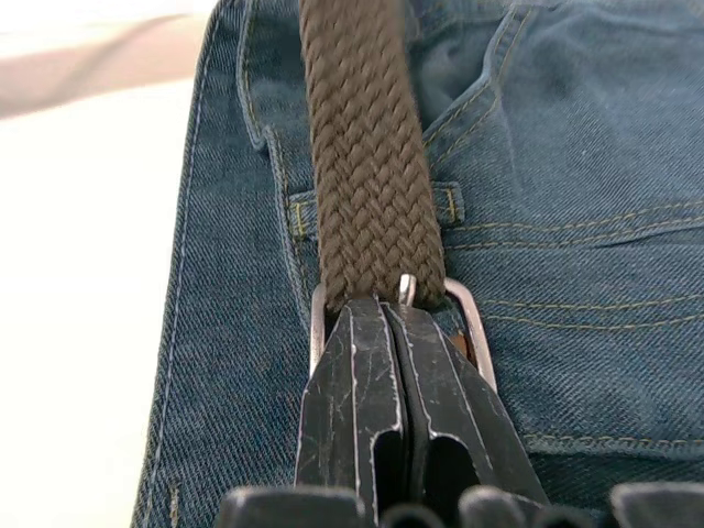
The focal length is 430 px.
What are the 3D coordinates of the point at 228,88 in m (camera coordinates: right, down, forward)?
(-0.046, -0.064, 0.155)

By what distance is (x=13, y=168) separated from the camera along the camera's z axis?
154mm

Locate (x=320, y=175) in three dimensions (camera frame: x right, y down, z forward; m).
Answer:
(-0.009, -0.023, 0.110)

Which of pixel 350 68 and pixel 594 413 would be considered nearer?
pixel 594 413

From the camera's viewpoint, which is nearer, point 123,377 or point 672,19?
point 123,377

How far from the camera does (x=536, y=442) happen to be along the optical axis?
90 millimetres

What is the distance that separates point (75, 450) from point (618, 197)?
0.172m

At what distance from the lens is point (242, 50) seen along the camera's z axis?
15.2cm

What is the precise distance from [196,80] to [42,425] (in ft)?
0.390

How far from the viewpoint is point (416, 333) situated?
8.0cm

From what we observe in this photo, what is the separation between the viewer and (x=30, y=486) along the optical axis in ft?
0.326

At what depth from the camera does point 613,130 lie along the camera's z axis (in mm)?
162

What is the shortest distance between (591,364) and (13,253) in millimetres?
169

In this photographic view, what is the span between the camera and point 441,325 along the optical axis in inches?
3.96

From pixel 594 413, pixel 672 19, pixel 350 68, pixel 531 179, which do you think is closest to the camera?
pixel 594 413

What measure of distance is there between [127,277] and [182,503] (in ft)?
0.225

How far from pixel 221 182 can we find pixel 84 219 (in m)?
0.048

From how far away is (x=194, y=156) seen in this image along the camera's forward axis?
0.473ft

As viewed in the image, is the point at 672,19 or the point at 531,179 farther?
the point at 672,19

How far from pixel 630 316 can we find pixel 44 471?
0.151m

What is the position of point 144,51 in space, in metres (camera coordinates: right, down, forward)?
(-0.096, -0.099, 0.195)

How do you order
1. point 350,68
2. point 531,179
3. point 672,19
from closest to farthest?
point 350,68 < point 531,179 < point 672,19

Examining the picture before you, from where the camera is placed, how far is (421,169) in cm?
11.1
